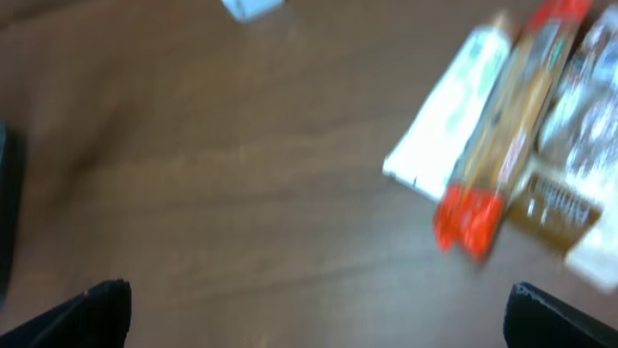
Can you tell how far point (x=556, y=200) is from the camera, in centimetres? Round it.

37

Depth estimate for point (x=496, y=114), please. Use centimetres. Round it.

40

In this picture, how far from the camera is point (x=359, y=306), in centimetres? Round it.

44

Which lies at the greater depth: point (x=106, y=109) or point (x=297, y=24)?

point (x=106, y=109)

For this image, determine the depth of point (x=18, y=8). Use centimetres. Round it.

86

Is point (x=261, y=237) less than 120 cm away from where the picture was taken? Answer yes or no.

yes

